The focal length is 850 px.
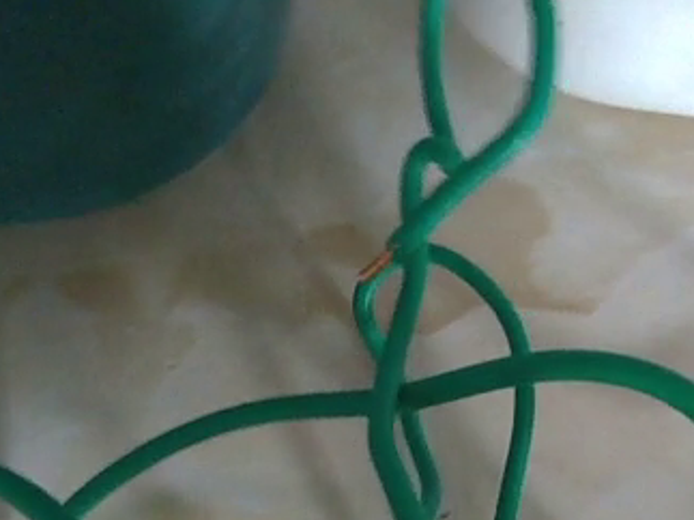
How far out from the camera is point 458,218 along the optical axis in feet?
0.448

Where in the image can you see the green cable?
[613,359]

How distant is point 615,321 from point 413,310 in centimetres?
3.4

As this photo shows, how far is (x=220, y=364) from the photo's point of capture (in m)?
0.123

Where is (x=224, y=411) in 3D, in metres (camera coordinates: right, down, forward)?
(-0.017, 0.021, 0.119)

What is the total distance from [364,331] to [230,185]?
0.105 feet

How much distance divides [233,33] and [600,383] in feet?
0.234

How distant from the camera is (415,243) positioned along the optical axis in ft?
0.420

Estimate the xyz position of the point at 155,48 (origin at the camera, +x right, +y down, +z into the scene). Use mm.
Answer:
(-21, -23, 97)

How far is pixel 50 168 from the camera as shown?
0.364ft

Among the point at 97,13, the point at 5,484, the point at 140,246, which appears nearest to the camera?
the point at 97,13

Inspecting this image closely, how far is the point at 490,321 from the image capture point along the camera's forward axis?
128 millimetres

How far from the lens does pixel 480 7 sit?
0.135 m

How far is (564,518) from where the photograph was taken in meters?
0.115

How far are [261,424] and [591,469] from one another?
48 mm

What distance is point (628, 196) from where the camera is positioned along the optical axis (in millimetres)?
140

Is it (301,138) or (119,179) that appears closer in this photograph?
(119,179)

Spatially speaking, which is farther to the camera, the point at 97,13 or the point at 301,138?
the point at 301,138
